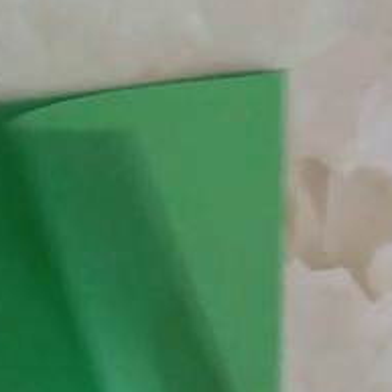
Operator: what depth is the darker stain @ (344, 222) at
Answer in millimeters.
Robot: It's roughly 171 millimeters from the lens.
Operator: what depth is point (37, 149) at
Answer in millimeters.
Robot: It's roughly 117 millimeters from the lens.
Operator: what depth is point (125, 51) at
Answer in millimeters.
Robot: It's roughly 127 millimeters from the lens.
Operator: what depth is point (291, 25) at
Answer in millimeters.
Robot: It's roughly 149 millimeters from the lens.
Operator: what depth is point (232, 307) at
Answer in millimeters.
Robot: It's roughly 152 millimeters from the lens.
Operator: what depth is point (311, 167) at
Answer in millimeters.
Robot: It's roughly 161 millimeters from the lens.
